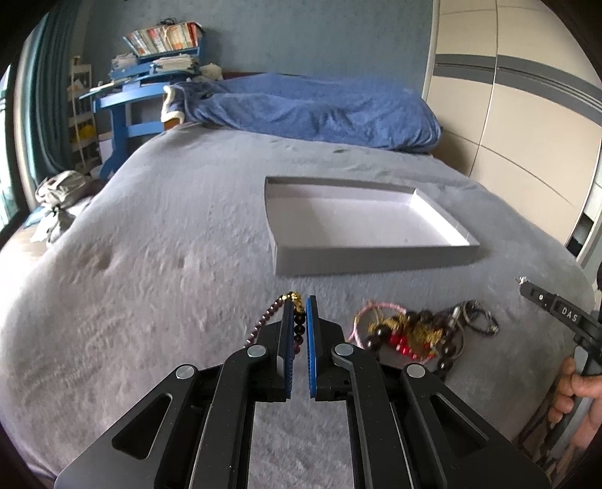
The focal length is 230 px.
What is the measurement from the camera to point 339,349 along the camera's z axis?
75 millimetres

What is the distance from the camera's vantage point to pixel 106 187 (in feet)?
1.157

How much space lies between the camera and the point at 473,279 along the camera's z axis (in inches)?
10.01

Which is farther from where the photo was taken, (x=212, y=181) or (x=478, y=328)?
(x=212, y=181)

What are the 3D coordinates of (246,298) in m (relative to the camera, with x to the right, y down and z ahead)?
(-0.049, 0.044, 0.200)

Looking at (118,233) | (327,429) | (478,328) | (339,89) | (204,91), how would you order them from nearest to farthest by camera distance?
(327,429)
(478,328)
(118,233)
(204,91)
(339,89)

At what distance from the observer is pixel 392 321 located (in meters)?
0.178

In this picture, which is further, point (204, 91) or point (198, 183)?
point (204, 91)

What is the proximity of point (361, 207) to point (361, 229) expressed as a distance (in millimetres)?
72

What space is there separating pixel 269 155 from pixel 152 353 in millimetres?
562

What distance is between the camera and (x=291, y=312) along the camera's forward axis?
106 millimetres

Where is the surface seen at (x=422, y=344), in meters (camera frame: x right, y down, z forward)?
(0.107, 0.084, 0.172)

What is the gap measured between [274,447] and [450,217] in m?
0.390

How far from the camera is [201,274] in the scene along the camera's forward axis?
0.216 metres

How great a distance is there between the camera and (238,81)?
1.046m

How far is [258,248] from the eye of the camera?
0.857ft

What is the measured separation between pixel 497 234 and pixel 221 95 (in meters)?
1.183

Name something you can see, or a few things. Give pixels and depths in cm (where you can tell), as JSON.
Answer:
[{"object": "rumpled blue duvet", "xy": [320, 112], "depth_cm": 94.0}, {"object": "shallow grey box", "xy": [376, 260], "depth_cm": 23.2}, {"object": "grey plush bedcover", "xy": [169, 263], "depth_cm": 22.1}, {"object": "blue desk", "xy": [125, 102]}, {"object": "dark bead bracelet", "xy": [262, 323]}]
